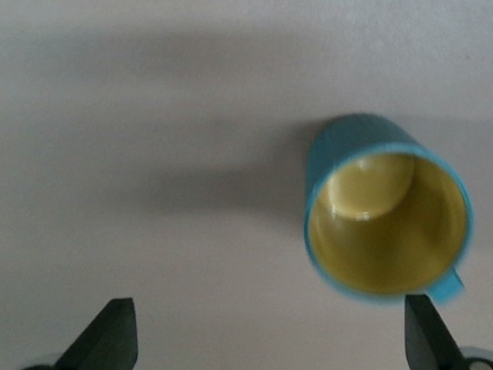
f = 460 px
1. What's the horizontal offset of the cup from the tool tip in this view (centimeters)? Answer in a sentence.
To line the gripper up with the cup, it needs to move 7.2 centimeters to the right.
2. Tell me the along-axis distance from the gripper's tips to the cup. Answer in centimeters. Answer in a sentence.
Along the tool axis, the cup sits beyond the tool tip by 14.7 centimeters.
